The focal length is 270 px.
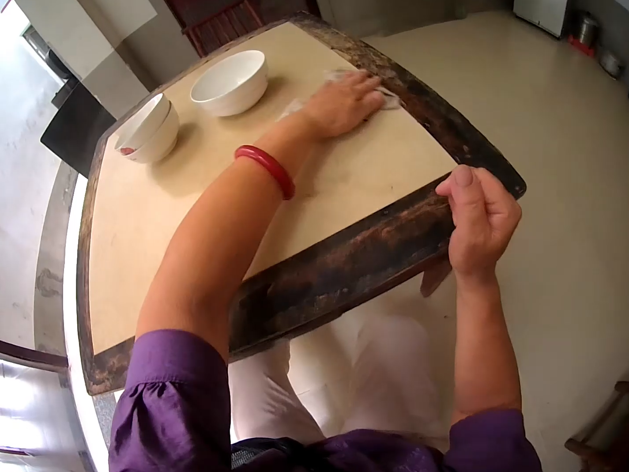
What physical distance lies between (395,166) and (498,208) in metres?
0.141

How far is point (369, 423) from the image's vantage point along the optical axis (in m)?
0.400

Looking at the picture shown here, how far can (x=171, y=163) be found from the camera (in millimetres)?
425

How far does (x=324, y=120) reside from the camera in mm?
278

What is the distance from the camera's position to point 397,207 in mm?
272

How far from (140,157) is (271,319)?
343 mm

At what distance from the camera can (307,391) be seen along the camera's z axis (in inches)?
32.42

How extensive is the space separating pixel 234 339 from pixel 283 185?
0.167 m

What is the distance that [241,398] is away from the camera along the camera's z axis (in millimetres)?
435

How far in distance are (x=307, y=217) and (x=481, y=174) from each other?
0.181 metres

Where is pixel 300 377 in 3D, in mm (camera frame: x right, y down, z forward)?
(-49, 496, 857)

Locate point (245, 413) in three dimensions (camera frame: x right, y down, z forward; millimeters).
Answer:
(-131, 337, 423)

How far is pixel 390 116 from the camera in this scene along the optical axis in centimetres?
32.0

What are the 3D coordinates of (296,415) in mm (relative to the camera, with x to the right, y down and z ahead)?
(-36, 361, 457)

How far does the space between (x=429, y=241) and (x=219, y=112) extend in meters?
0.343

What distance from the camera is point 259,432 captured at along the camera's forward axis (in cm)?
41.0

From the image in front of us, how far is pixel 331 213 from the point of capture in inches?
11.26
